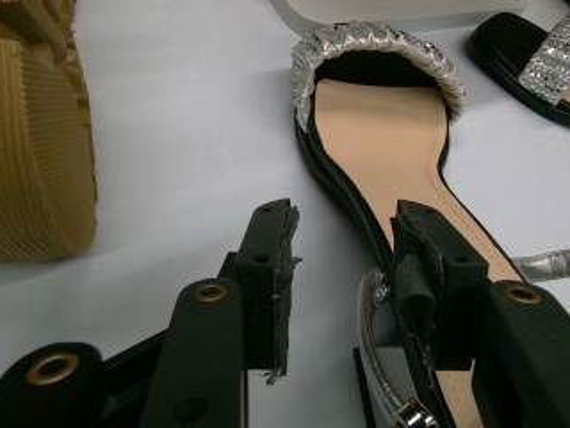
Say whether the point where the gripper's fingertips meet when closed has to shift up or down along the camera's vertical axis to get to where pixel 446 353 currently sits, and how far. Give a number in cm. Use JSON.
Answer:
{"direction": "down", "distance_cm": 2.3}

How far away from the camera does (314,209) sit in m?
0.176

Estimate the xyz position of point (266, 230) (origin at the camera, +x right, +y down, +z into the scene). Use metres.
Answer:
(-0.004, 0.004, 0.090)

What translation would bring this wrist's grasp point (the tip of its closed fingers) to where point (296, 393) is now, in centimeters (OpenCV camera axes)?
(-1.4, 5.6, 2.3)

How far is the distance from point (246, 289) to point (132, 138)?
0.123 metres

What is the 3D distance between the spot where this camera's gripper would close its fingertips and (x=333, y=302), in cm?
5.2

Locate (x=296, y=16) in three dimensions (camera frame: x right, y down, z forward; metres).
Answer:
(0.007, -0.121, 0.235)

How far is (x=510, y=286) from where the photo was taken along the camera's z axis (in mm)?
71

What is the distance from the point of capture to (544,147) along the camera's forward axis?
9.49 inches

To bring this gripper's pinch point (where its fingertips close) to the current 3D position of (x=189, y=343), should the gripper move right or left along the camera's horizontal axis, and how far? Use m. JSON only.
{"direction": "left", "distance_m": 0.033}

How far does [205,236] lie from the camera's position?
15.8 cm

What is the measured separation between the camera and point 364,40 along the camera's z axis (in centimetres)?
17.1

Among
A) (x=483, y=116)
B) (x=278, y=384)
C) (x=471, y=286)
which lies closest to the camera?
(x=471, y=286)

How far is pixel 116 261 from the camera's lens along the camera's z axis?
145 mm

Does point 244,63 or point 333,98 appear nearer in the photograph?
point 333,98

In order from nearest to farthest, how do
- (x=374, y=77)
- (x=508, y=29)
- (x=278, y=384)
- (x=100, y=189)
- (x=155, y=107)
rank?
(x=278, y=384), (x=100, y=189), (x=155, y=107), (x=374, y=77), (x=508, y=29)

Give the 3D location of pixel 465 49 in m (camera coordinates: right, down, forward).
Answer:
(0.137, -0.125, 0.282)

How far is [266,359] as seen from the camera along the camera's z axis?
0.266ft

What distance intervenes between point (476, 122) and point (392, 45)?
99mm

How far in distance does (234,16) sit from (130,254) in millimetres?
163

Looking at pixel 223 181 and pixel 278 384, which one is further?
pixel 223 181

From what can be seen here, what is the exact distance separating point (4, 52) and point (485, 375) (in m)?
0.115

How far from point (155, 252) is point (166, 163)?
1.67 inches

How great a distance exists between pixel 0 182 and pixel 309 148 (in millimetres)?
121

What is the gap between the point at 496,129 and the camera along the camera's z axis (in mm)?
238

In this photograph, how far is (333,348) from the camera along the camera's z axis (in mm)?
145

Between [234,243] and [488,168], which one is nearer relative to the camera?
[234,243]
